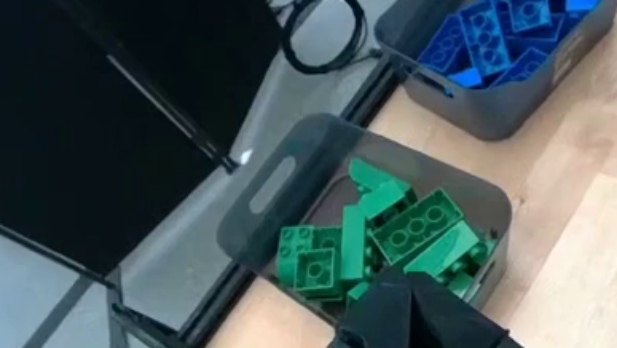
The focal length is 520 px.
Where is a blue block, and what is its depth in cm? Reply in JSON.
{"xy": [479, 16], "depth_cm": 45.9}
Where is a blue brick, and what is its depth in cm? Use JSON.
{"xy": [440, 56], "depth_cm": 48.0}
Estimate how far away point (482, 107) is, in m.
0.412
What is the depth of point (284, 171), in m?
0.438
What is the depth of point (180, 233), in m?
1.634
